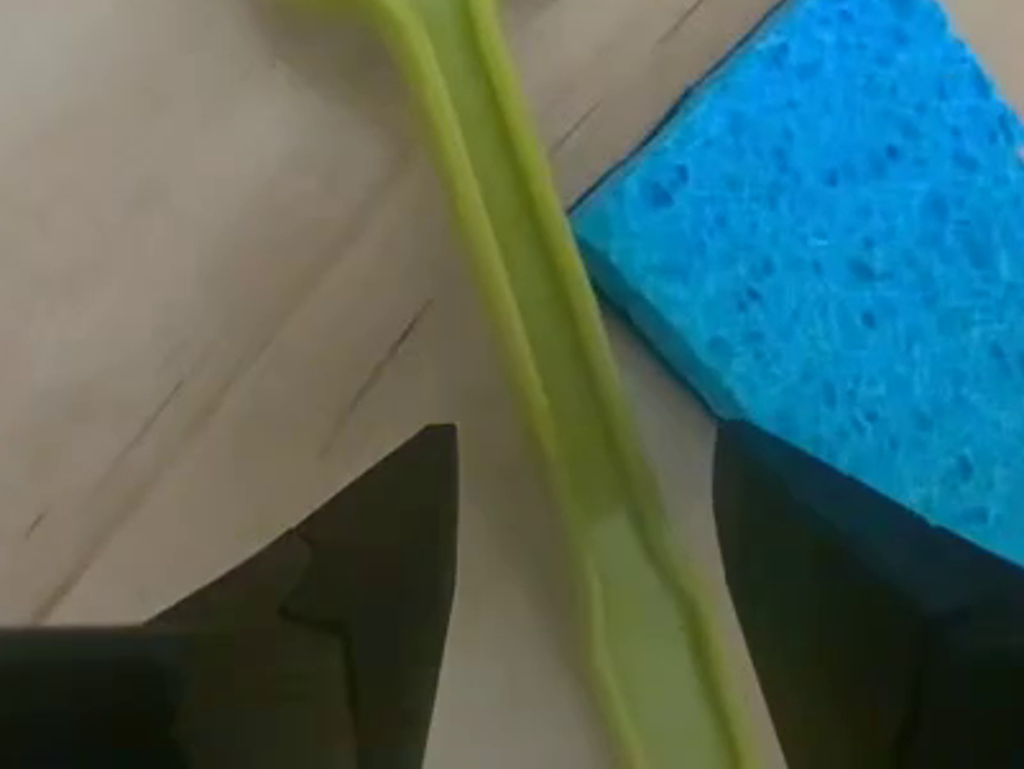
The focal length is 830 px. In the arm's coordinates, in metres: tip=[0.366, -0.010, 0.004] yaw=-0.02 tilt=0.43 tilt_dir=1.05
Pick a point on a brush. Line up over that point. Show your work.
Brush: at (547, 335)
Where the gripper would land: (593, 456)
Offset right in the picture ≈ -0.006 m
Offset up in the picture ≈ 0.016 m
Picture right, in the arm's axes = (cos(yaw), sin(yaw)) = (cos(-0.02), sin(-0.02)) = (1.000, -0.020)
Picture up, in the arm's axes = (-sin(yaw), cos(yaw)) = (0.020, 1.000)
Move = offset right × picture right + offset up × picture up = -0.006 × (1.000, -0.020) + 0.016 × (0.020, 1.000) = (-0.006, 0.016) m
Goal = tip + move = (0.366, -0.010) + (-0.006, 0.016) = (0.360, 0.006) m
Length of the move = √((-0.006)² + 0.016²) = 0.017 m
Lined up before moving (within 0.02 m)? 0.017 < 0.02, so yes
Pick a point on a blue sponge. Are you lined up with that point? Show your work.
Blue sponge: at (930, 335)
Where the gripper would land: (593, 456)
Offset right in the picture ≈ 0.052 m
Offset up in the picture ≈ 0.016 m
Picture right, in the arm's axes = (cos(yaw), sin(yaw)) = (cos(-0.02), sin(-0.02)) = (1.000, -0.020)
Picture up, in the arm's axes = (-sin(yaw), cos(yaw)) = (0.020, 1.000)
Move = offset right × picture right + offset up × picture up = 0.052 × (1.000, -0.020) + 0.016 × (0.020, 1.000) = (0.052, 0.015) m
Goal = tip + move = (0.366, -0.010) + (0.052, 0.015) = (0.418, 0.005) m
Length of the move = √(0.052² + 0.015²) = 0.054 m
Lined up (within 0.02 m)? 0.054 ≥ 0.02, so no
